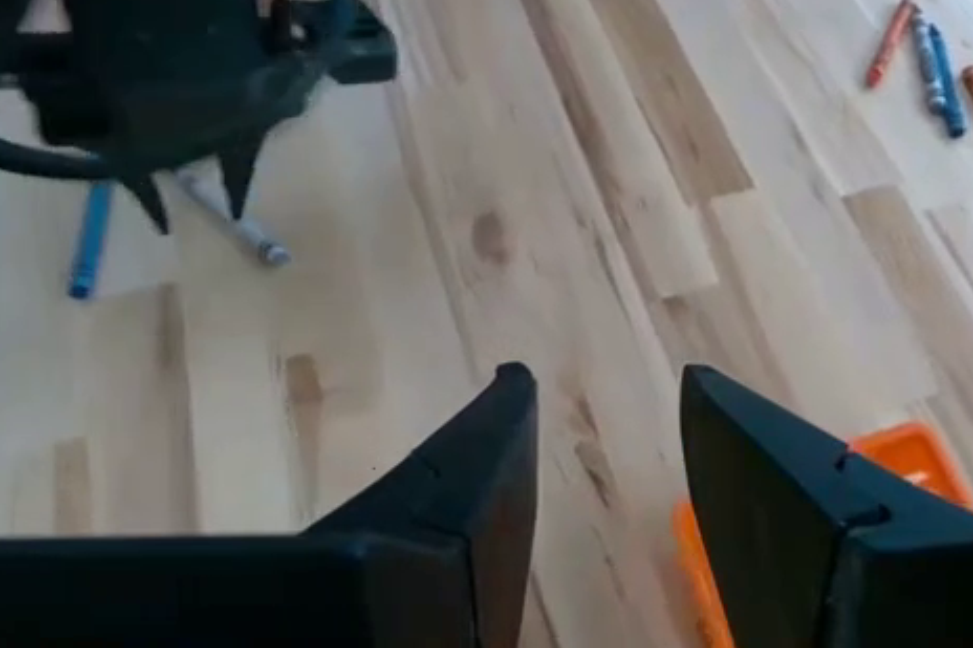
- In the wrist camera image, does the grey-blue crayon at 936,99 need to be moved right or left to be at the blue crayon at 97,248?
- left
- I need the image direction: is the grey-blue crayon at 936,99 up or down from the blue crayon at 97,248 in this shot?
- up
